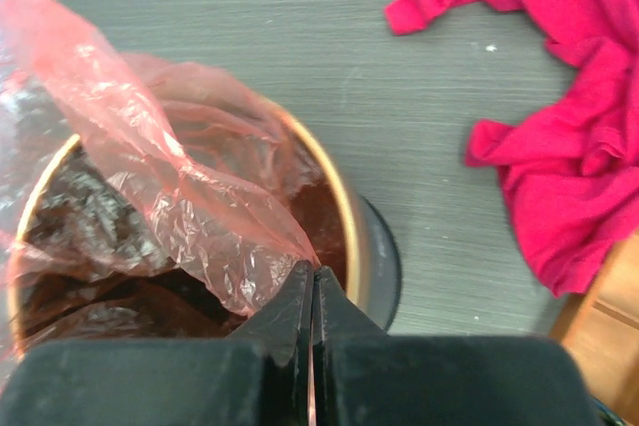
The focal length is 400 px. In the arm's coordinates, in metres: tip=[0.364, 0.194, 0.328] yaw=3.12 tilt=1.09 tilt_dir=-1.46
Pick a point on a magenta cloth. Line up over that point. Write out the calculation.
Magenta cloth: at (592, 161)
Spot straight below the gripper: (384, 293)
Gap right in the image ≈ 0.208 m
Gap up in the image ≈ 0.125 m
Image right, in the arm's axes = (cos(yaw), sin(yaw)) = (cos(3.12), sin(3.12)) = (-1.000, 0.022)
Image up, in the arm's axes = (-sin(yaw), cos(yaw)) = (-0.022, -1.000)
Move = gap right · image right + gap up · image up = 0.208 · (-1.000, 0.022) + 0.125 · (-0.022, -1.000) = (-0.211, -0.120) m
New position = tip + move = (0.364, 0.194) + (-0.211, -0.120) = (0.153, 0.074) m
Distance to move = √((-0.211)² + (-0.120)²) = 0.243 m
Lined up already (within 0.02 m)? 0.243 ≥ 0.02, so no
